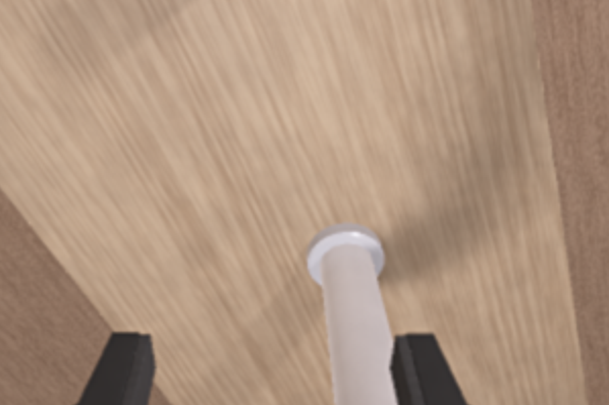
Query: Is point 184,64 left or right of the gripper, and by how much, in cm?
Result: 8.7 centimeters to the left
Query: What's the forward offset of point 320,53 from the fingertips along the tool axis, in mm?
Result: 426 millimeters
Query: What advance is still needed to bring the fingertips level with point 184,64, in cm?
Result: 42.4 centimeters
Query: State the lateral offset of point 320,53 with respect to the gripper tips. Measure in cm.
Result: 4.5 centimeters to the right
